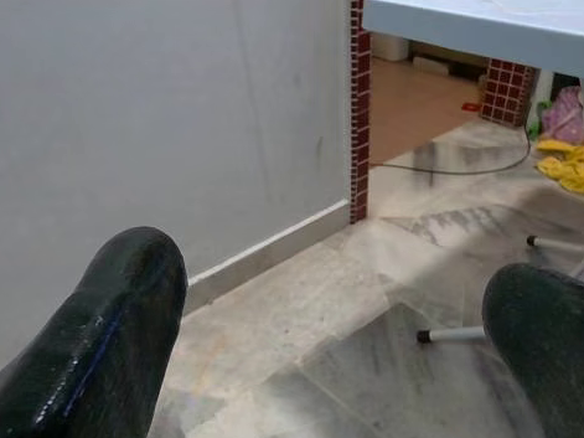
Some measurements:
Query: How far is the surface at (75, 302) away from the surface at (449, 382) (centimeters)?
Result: About 106.7 cm.
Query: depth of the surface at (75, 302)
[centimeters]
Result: Its depth is about 7.4 cm.
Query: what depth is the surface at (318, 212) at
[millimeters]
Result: Maybe 1428 mm.
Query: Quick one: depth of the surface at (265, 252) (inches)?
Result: Its depth is about 52.6 in.
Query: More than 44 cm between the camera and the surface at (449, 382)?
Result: Yes.
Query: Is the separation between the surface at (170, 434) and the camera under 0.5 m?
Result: No.
